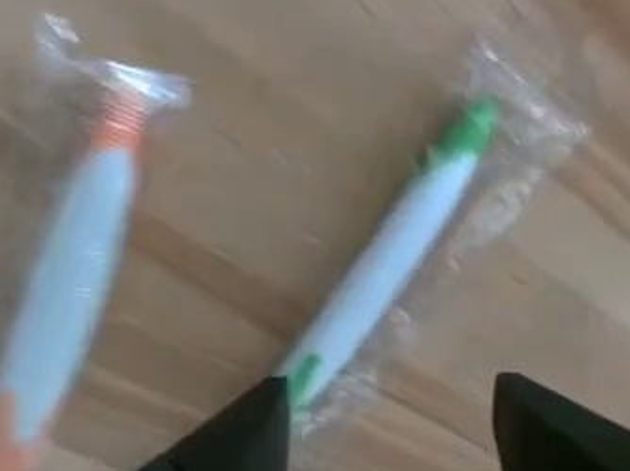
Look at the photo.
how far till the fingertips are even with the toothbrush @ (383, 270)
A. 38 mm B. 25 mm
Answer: B
